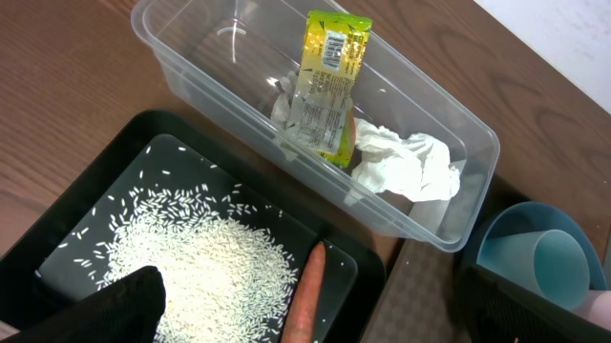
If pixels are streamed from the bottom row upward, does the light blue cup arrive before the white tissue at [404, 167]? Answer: yes
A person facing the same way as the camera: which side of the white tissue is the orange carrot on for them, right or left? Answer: left
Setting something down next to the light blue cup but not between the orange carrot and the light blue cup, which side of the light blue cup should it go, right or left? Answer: right
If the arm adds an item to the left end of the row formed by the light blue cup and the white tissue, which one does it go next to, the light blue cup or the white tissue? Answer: the white tissue
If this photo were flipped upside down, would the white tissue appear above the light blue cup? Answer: no
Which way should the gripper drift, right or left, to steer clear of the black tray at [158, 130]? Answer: right
